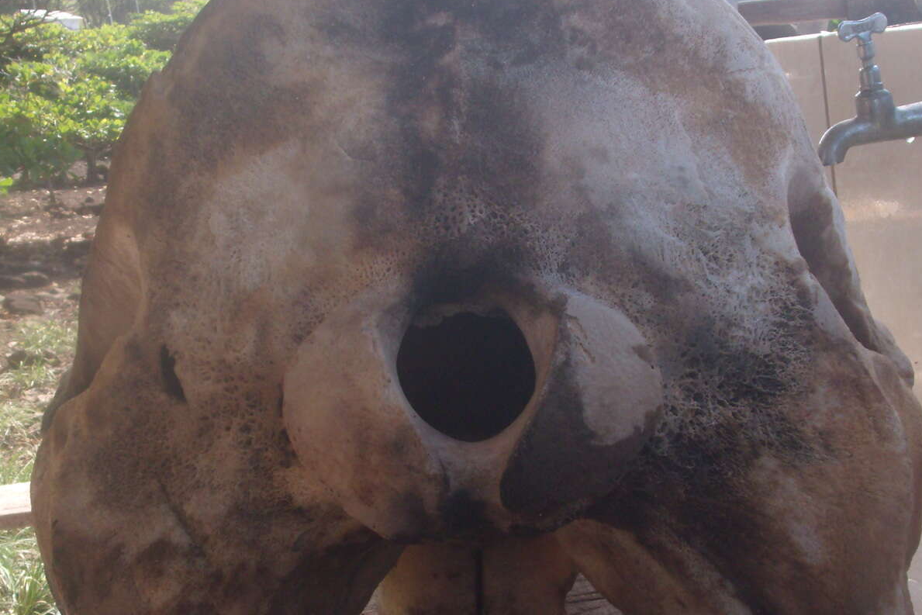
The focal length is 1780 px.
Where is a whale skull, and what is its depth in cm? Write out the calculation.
Position in the image: (471, 331)
Edges: (71, 369), (858, 299)
Span in pixels = √((858 − 71)² + (369 − 299)²) = 790 px
Physical span ≈ 34.6 cm
Distance from the camera = focal length × physical span ÷ span in pixels = 1780 × 34.6 ÷ 790 = 78.0 cm
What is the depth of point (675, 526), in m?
0.772
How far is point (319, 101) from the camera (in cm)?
77.7
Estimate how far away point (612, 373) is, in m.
0.743
